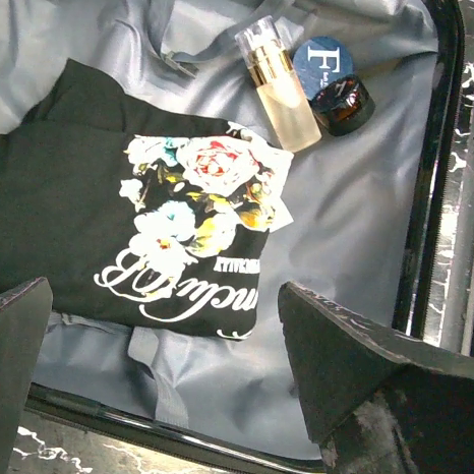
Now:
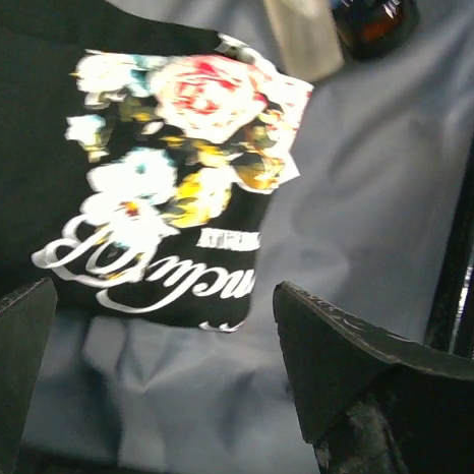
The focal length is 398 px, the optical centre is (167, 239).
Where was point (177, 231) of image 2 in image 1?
[197, 260]
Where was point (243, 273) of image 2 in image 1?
[247, 290]
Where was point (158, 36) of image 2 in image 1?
[182, 124]
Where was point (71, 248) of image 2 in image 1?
[121, 272]
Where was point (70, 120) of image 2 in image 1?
[122, 182]
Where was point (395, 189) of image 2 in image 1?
[365, 227]
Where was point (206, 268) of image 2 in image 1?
[220, 286]
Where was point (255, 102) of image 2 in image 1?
[253, 166]
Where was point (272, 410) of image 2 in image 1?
[277, 403]
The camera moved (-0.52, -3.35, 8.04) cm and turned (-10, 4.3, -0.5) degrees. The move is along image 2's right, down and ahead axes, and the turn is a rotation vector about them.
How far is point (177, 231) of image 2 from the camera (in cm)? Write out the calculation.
Same point in image 1: (197, 260)
Lens distortion: small
Without the rotation = (197, 260) rotated by (10, -4.3, 0.5) degrees = (167, 190)
Shift in y = 190 - 231 = -41 px
Pixels from centre = 190 - 239 = -49 px
Depth = (focal length · move down - pixels from centre · move ahead) / shift = (398 · (-3.35) - (-49) · 8.04) / (-41) = (-1333.3 - (-393.96)) / (-41) = -939.34 / (-41) = 22.9 cm
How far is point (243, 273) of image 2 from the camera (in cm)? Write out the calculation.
Same point in image 1: (247, 290)
Lens distortion: small
Without the rotation = (247, 290) rotated by (10, -4.3, 0.5) degrees = (216, 221)
Shift in y = 221 - 273 = -52 px
Pixels from centre = 221 - 239 = -18 px
Depth = (focal length · move down - pixels from centre · move ahead) / shift = (398 · (-3.35) - (-18) · 8.04) / (-52) = (-1333.3 - (-144.72)) / (-52) = -1188.58 / (-52) = 22.9 cm
